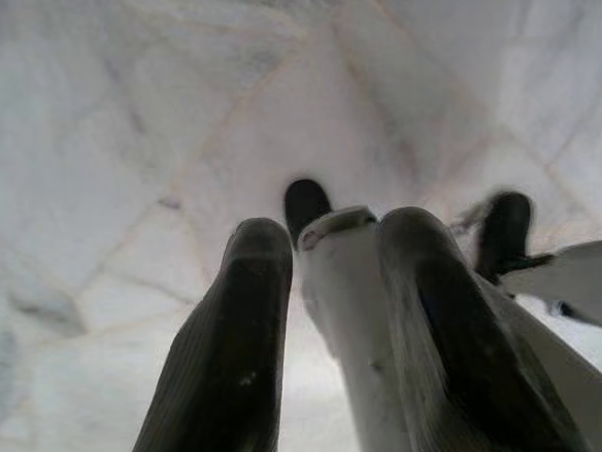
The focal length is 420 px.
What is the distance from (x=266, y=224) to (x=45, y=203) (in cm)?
63.7

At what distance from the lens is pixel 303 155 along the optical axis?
2.057 feet

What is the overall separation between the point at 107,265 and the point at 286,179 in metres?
0.30

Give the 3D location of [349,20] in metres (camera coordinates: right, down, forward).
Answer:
(0.073, -0.308, 0.618)

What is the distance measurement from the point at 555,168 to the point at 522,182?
0.06 m

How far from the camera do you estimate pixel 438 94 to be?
63.2cm

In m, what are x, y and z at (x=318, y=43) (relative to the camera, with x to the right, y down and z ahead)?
(0.025, -0.271, 0.617)

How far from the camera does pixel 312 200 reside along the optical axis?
612 millimetres

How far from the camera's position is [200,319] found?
0.224 feet

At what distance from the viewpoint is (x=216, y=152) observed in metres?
0.62

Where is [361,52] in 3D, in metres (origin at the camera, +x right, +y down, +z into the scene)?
(0.090, -0.261, 0.621)

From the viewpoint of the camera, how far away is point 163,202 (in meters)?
0.62

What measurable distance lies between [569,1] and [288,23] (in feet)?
1.49

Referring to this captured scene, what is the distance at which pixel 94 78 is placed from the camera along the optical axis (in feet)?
2.00

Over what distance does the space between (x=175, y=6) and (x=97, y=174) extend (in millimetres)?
272

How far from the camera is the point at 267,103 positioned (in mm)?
619

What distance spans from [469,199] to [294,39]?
1.182 feet

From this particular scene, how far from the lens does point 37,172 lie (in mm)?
616
